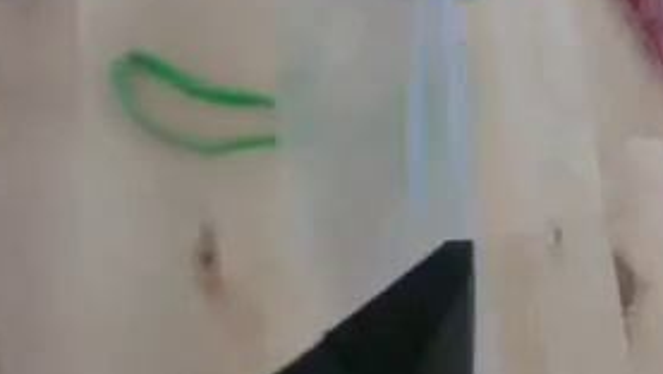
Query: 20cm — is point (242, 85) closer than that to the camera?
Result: no
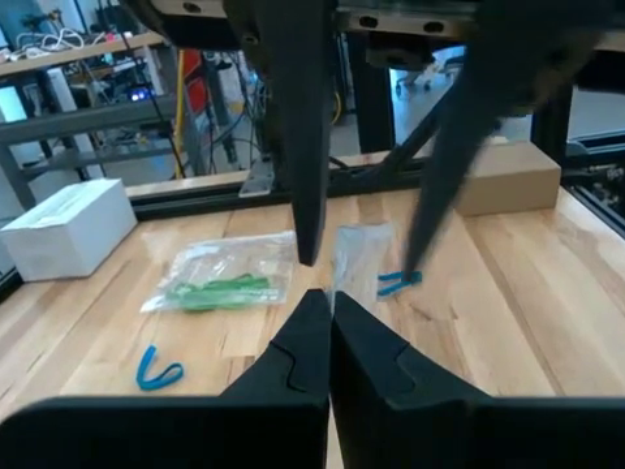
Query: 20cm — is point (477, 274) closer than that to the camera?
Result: no
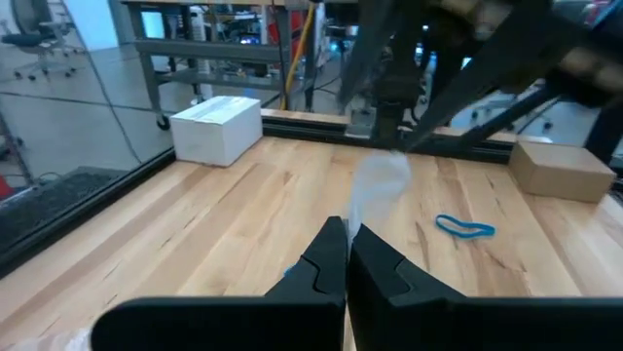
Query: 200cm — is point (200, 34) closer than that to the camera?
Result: no
